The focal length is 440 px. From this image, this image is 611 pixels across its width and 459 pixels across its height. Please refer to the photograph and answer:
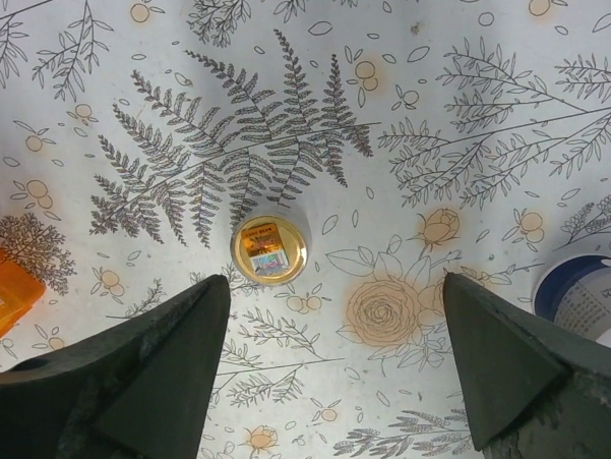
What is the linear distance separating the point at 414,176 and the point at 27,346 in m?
0.251

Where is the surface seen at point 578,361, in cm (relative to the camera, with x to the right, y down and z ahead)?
(4.7, 2.3, 7.2)

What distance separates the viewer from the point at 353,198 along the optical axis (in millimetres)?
219

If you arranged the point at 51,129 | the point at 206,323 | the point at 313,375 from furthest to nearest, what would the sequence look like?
the point at 313,375 → the point at 51,129 → the point at 206,323

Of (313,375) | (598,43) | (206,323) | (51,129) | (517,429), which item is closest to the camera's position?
(517,429)

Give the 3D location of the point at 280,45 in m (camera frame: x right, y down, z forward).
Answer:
(-0.011, -0.084, 0.201)

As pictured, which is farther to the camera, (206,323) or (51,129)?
(51,129)

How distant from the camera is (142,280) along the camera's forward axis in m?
0.252

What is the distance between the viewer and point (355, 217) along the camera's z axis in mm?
222

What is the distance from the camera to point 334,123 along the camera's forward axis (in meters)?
0.209

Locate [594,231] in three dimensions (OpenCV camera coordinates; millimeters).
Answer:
(143, 1, 207)

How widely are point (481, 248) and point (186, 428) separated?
164 millimetres

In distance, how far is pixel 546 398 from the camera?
7.4 centimetres

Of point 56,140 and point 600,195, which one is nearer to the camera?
point 600,195

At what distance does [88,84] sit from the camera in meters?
0.220

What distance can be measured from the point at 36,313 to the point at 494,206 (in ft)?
0.873

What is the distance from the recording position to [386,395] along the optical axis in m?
0.254

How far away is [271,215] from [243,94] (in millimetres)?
59

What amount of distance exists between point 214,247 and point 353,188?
8.1cm

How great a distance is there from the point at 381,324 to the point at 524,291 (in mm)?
77

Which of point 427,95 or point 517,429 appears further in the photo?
point 427,95

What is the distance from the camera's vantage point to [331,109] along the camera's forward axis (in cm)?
20.7

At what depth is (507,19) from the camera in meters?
0.184
